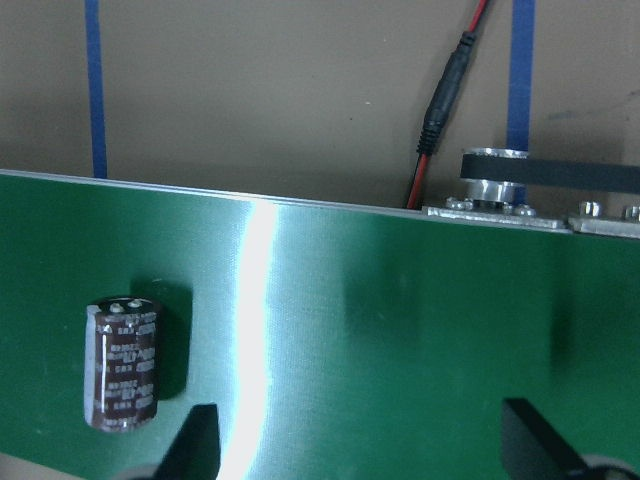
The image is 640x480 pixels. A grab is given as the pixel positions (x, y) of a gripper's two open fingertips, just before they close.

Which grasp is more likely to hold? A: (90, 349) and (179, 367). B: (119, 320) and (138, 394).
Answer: A

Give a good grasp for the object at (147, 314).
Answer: [[114, 436], [147, 270]]

